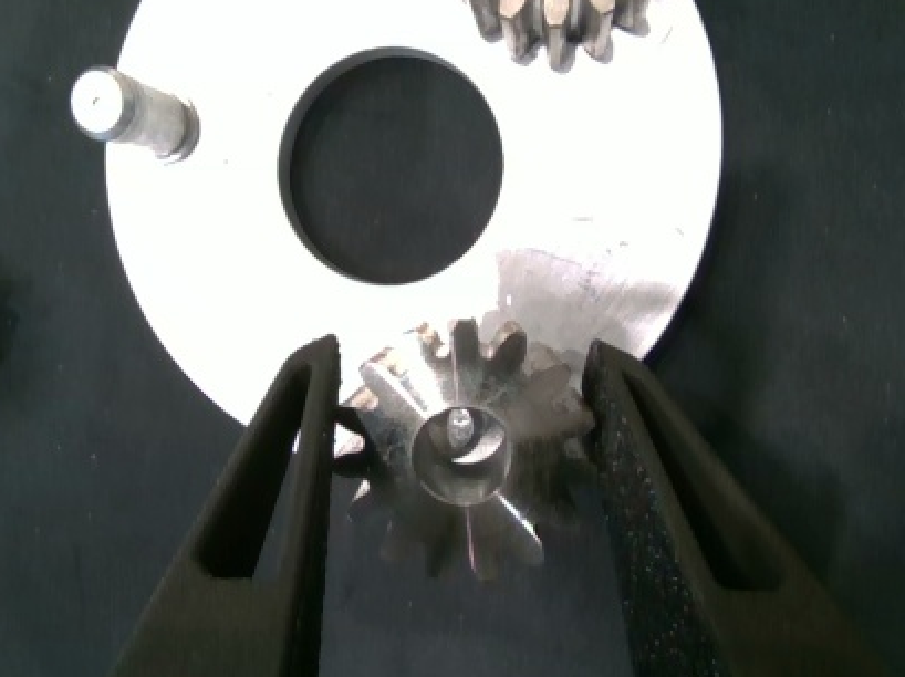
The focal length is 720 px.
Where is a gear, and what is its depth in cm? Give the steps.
Pixel: (472, 412)
Edges: (420, 547), (501, 329)
Size in pixels = √((501 − 420)² + (547 − 329)²) = 233 px
True size ≈ 3.6 cm
Distance = focal length × true size ÷ size in pixels = 720 × 3.6 ÷ 233 = 11.1 cm
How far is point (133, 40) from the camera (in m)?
0.162
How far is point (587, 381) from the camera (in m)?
0.129
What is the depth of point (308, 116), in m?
0.163
